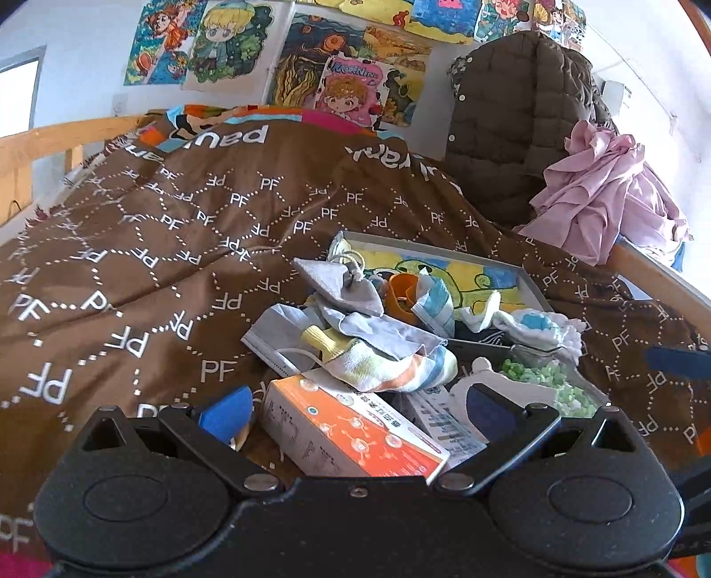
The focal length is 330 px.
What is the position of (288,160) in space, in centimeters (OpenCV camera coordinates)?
(-14.5, -29.7, 61.8)

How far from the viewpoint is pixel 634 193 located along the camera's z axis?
52.5 centimetres

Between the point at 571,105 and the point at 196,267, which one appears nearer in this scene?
the point at 196,267

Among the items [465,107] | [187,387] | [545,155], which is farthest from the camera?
[465,107]

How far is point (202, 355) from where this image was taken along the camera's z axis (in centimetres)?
28.1

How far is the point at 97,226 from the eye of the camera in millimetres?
305

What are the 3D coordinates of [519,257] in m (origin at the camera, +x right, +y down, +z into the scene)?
(0.318, -0.099, 0.605)

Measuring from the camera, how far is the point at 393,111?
1.060 m

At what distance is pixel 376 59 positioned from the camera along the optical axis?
943 mm

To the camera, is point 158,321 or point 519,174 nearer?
point 158,321

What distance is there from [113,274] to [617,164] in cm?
93.5

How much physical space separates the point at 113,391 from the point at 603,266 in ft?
2.650

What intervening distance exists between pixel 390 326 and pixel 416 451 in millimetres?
147

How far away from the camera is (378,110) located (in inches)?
41.17

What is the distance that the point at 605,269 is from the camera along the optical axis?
1.852 ft

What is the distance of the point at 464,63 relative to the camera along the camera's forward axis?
2.694ft

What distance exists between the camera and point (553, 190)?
2.156 ft

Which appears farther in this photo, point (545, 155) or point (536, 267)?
point (545, 155)

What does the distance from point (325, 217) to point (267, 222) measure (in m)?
0.115

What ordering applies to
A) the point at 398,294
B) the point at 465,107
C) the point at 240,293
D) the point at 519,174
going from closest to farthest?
the point at 240,293 → the point at 398,294 → the point at 519,174 → the point at 465,107

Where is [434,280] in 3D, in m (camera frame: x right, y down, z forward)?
(0.096, -0.034, 0.423)

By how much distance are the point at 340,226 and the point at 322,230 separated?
0.040 metres

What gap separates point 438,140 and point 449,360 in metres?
1.111
